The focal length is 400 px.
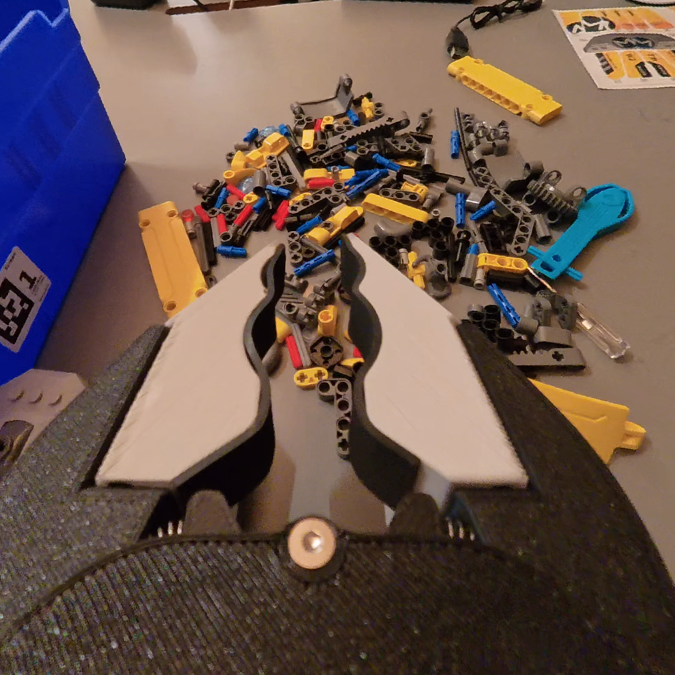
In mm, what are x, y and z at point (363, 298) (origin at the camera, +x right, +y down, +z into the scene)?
(6, -11, 105)

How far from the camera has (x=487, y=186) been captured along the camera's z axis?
0.774 feet

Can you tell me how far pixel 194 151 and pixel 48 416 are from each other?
0.658 ft

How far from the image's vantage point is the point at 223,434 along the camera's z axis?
0.072 metres

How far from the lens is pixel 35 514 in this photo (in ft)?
0.198

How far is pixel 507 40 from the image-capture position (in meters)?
0.320

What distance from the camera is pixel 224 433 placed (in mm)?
72

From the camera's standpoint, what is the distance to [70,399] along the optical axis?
15.1cm

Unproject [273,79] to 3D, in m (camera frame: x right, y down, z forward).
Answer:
(-0.054, -0.213, 0.305)

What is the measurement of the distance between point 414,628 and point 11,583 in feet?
0.165

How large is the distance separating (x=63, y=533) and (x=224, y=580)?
1.01 inches

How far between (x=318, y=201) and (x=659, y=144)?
0.729 feet

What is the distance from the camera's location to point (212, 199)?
237 mm

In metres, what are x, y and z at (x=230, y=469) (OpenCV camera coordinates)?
(-0.018, 0.021, 0.070)

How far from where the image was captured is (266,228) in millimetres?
231

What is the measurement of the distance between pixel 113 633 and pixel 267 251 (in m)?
0.095

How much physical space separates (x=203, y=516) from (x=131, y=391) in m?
0.031

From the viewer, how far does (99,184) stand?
23.1 cm
